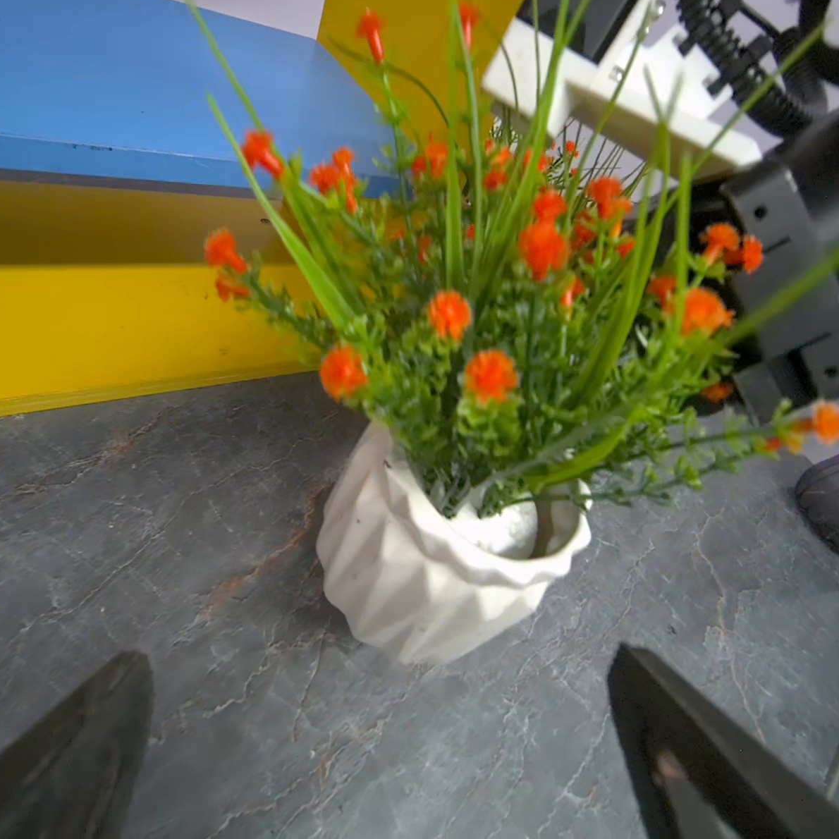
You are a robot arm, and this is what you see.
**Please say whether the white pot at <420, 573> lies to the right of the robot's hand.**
Yes.

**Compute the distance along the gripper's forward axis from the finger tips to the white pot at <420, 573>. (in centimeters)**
Around 5.6 centimeters.

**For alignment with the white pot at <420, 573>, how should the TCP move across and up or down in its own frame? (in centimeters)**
1.7 centimeters to the right and 2.9 centimeters down.

